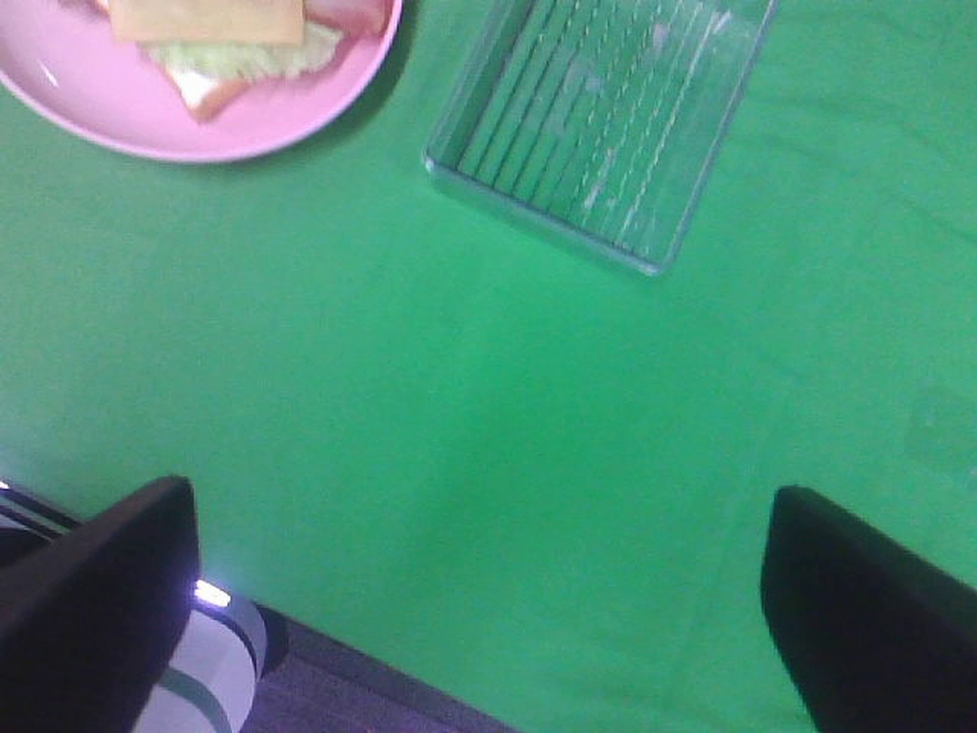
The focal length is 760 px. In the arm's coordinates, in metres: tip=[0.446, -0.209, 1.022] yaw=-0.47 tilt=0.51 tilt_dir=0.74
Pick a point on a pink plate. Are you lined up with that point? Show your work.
Pink plate: at (93, 84)
Going straight down, the gripper lands at: (373, 456)
Offset right in the image: about -0.135 m
Offset up in the image: about 0.178 m
Image right, in the arm's axes = (cos(yaw), sin(yaw)) = (cos(-0.47), sin(-0.47)) = (0.892, -0.453)
Image up, in the arm's axes = (-sin(yaw), cos(yaw)) = (0.453, 0.892)
Move = offset right * image right + offset up * image up = -0.135 * (0.892, -0.453) + 0.178 * (0.453, 0.892) = (-0.040, 0.220) m
Target = tip + move = (0.446, -0.209) + (-0.040, 0.220) = (0.406, 0.011) m
Length of the move = sqrt((-0.040)^2 + 0.220^2) = 0.224 m
Lined up (within 0.02 m)? 0.224 >= 0.02, so no
